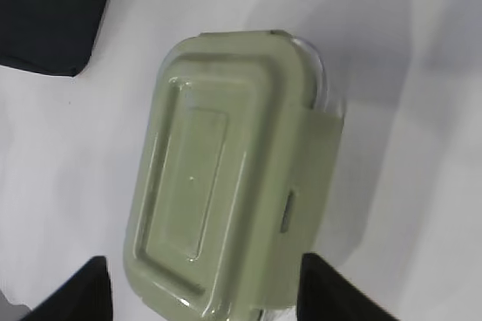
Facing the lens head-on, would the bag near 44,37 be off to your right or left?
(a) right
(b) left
a
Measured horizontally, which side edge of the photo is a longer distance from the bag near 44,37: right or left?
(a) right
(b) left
a
